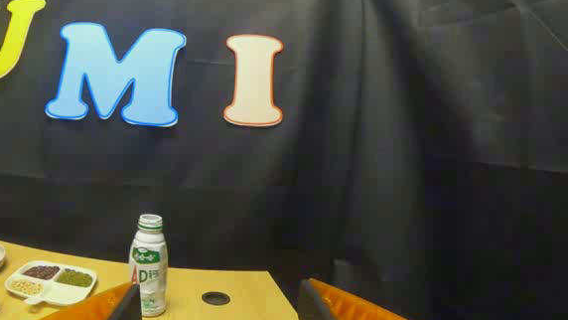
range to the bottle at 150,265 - 42.2cm
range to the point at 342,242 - 88.5cm
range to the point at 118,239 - 73.0cm
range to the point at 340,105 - 94.8cm
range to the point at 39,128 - 64.5cm
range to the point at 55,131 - 66.4cm
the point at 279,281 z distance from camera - 88.7cm
